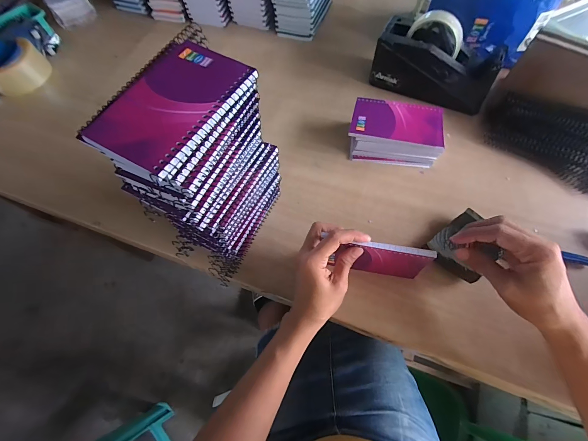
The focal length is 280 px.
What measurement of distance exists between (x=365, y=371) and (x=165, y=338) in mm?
1120

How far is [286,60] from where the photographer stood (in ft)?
2.009

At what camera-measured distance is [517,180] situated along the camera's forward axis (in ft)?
1.447

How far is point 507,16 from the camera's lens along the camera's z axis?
47.0 cm

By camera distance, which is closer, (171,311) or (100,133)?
(100,133)

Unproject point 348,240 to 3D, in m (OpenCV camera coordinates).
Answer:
(0.061, 0.022, 0.313)

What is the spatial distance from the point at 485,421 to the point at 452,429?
0.123 metres

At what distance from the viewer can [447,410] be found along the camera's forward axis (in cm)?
102.2

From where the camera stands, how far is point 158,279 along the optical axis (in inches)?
52.96

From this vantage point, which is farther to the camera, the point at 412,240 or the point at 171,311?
the point at 171,311

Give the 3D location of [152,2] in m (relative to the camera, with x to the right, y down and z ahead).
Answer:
(-0.358, -0.553, 0.706)

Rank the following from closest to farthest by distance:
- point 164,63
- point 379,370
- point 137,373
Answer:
point 164,63, point 379,370, point 137,373

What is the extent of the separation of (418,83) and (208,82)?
0.427 meters

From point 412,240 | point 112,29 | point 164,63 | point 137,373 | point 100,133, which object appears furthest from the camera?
point 137,373

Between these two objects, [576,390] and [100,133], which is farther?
[576,390]

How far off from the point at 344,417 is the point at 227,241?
0.337 meters

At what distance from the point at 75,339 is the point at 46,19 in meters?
1.352

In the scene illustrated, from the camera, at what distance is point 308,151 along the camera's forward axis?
484 mm

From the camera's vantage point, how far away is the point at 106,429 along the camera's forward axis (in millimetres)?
1174

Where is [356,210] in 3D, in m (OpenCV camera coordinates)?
(0.098, -0.015, 0.434)

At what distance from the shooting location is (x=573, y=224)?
0.404 meters

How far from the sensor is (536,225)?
1.338 ft

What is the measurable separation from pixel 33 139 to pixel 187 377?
3.377 feet
